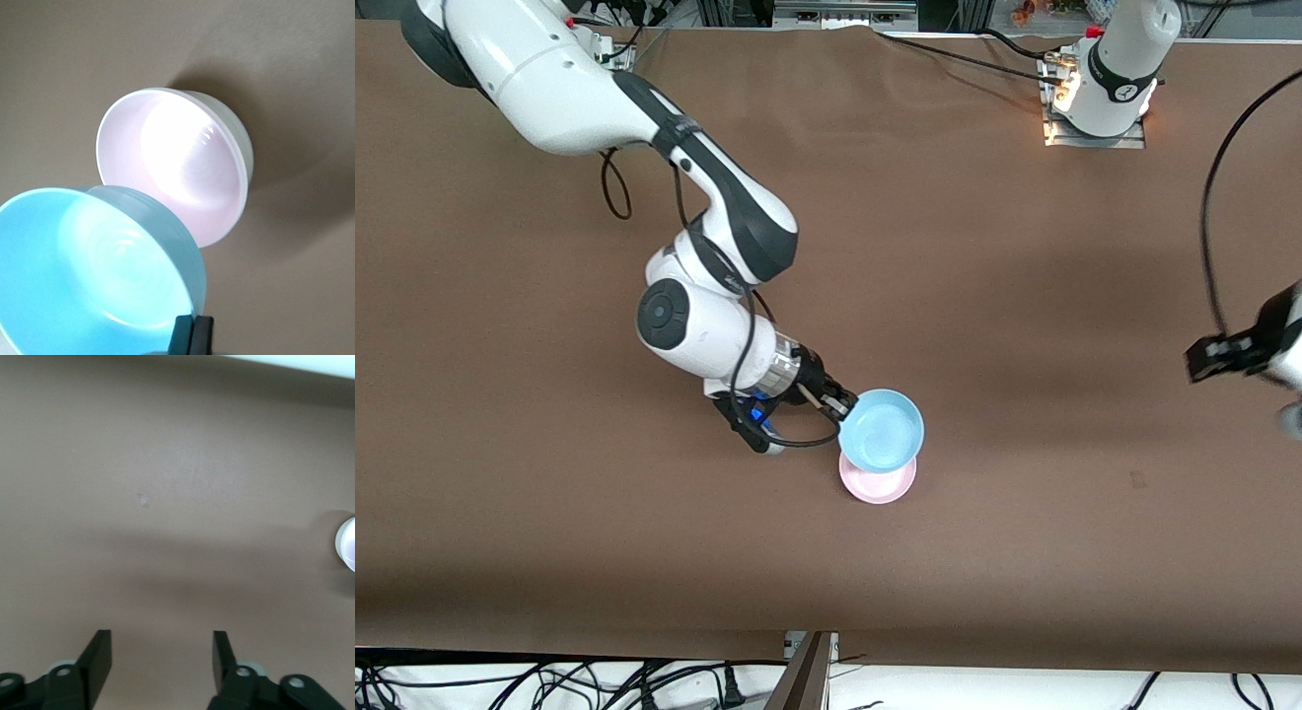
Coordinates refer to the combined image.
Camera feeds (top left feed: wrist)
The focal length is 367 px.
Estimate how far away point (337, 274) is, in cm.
29.5
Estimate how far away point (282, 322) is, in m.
0.343
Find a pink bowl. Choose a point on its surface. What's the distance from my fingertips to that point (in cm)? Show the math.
Where the fingertips would meet: at (196, 338), depth ≈ 16.4 cm
Pink bowl: at (170, 156), depth ≈ 29.4 cm
Forward = object depth - fingertip depth = 29.4 - 16.4 = 13.0 cm
Right of the fingertips ≈ -2.9 cm
Down from the fingertips ≈ -9.9 cm
Total distance = √(forward² + right² + down²) = √(13.0² + (-2.9)² + (-9.9)²) = 16.6 cm
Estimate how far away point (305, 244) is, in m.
0.296
